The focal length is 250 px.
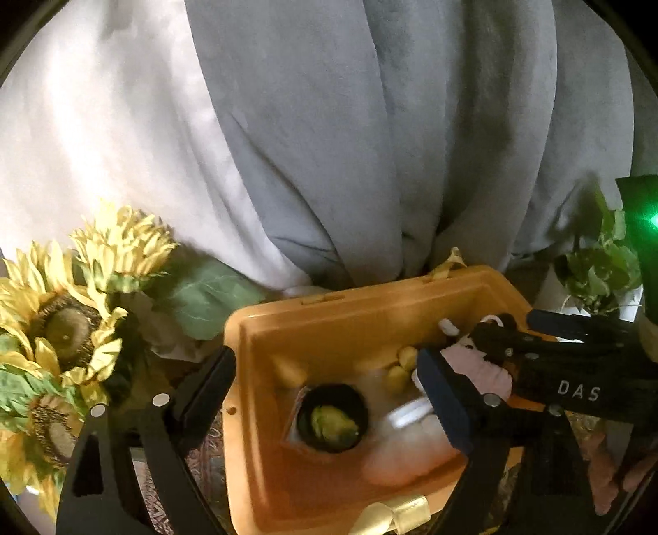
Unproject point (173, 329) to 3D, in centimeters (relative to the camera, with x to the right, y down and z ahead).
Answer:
(-12.5, 4.2, 17.7)

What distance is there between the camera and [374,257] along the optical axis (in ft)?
0.860

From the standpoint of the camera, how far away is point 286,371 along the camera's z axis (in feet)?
0.857

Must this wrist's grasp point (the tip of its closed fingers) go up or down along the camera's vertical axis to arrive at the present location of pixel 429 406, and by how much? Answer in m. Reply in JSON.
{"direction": "down", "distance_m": 0.074}

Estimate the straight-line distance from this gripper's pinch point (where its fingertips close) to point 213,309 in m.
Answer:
0.117

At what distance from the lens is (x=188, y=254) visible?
0.211 meters

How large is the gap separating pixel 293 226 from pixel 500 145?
0.803 ft

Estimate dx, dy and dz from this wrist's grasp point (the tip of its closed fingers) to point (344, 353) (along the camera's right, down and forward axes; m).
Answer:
(0.020, 0.044, 0.131)

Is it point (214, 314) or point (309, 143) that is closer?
point (309, 143)

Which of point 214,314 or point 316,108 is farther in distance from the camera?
point 214,314

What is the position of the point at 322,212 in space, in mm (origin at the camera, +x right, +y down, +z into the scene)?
(-4, -61, 226)

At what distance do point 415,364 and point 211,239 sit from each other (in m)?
0.257

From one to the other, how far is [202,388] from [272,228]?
250 mm

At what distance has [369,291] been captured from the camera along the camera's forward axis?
9.15 inches

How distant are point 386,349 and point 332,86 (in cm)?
26.1

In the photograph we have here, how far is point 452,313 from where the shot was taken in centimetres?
26.5

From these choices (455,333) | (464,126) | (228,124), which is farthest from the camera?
(455,333)

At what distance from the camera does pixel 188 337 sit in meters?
0.175

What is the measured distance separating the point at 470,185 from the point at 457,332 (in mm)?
160

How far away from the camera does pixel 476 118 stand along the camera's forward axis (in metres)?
0.172

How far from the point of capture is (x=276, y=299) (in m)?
0.309

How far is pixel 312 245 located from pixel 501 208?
0.225 metres

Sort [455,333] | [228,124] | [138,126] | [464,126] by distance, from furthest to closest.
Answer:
[455,333]
[228,124]
[464,126]
[138,126]

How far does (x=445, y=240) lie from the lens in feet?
0.849

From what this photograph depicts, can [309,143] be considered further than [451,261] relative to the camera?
No

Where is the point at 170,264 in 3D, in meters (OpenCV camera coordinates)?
(-0.140, -0.013, 0.195)

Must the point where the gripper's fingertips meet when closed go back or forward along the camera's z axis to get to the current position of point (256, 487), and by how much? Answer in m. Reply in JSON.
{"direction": "back", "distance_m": 0.021}
